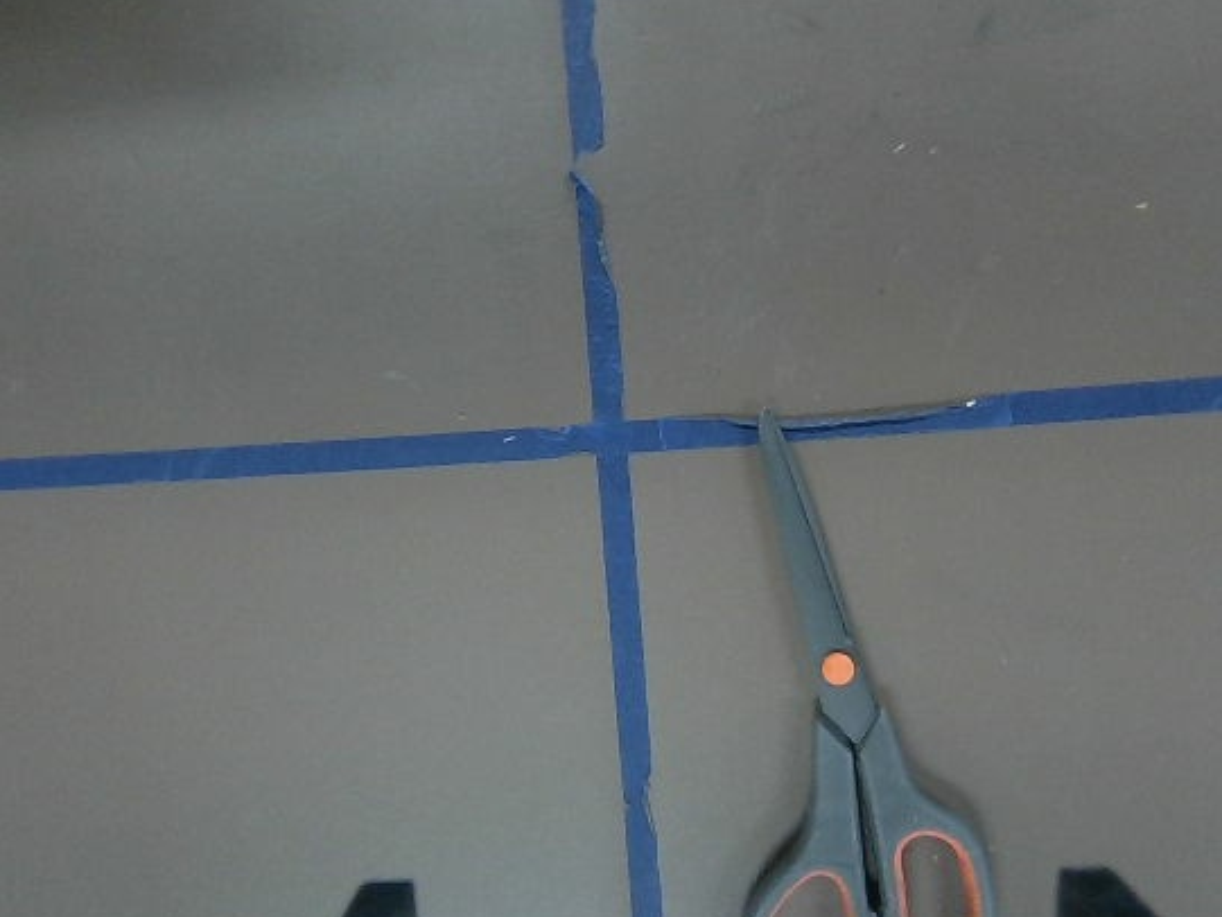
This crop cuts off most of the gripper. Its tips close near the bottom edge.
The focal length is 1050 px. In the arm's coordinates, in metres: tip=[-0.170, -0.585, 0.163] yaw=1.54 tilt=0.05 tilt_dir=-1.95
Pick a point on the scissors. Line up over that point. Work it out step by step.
Scissors: pixel (870, 821)
Where the gripper would land: (721, 657)
Gap right in the image ≈ 0.045 m
Gap up in the image ≈ -0.050 m
Image right, in the arm's axes = (cos(yaw), sin(yaw)) = (cos(1.54), sin(1.54)) = (0.031, 1.000)
Image up, in the arm's axes = (-sin(yaw), cos(yaw)) = (-1.000, 0.031)
Move = gap right × image right + gap up × image up = 0.045 × (0.031, 1.000) + (-0.050) × (-1.000, 0.031) = (0.051, 0.043) m
New position = tip + move = (-0.170, -0.585) + (0.051, 0.043) = (-0.119, -0.542) m
Distance to move = √(0.051² + 0.043²) = 0.067 m
Lined up to begin with (within 0.02 m)? 0.067 ≥ 0.02, so no
